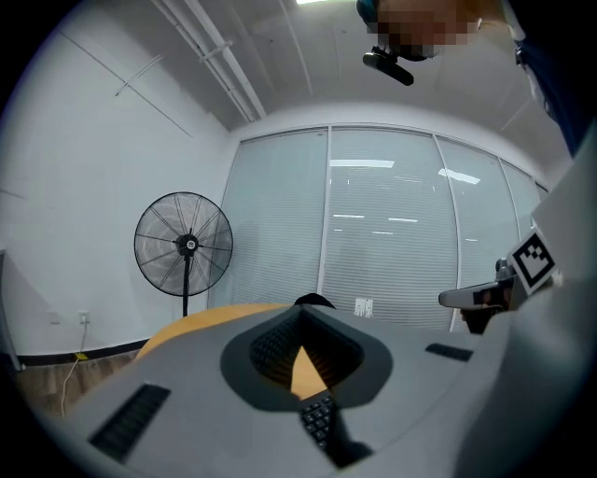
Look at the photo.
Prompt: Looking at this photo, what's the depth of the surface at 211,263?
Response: 992 millimeters.

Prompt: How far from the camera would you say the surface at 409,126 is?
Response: 937 millimeters.

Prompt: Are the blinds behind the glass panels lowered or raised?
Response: The blinds behind the glass panels are lowered.

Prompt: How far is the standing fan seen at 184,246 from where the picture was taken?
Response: 846 millimeters.

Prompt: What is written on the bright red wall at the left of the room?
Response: The wall at the left is white rather than red, and no writing is visible on it.

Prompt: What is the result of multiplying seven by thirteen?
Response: Seven multiplied by thirteen is ninety-one.

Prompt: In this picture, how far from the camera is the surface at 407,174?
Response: 919 millimeters.

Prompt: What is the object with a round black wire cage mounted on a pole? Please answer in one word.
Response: Fan

